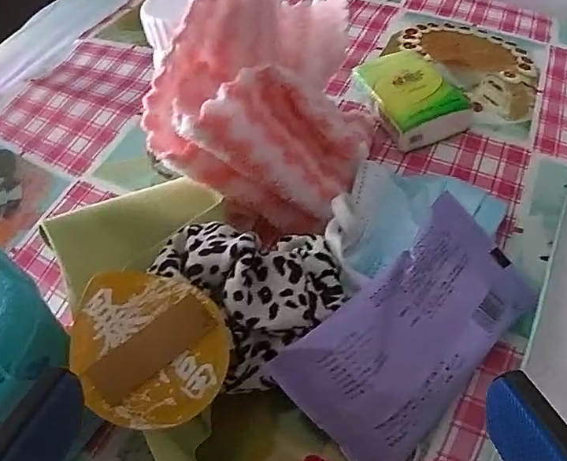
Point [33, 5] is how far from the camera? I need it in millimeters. 701
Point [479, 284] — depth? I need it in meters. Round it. 0.18
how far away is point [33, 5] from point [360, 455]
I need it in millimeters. 858
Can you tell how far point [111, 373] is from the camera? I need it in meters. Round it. 0.13
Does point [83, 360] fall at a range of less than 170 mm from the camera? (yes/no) yes
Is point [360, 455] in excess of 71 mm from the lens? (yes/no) yes
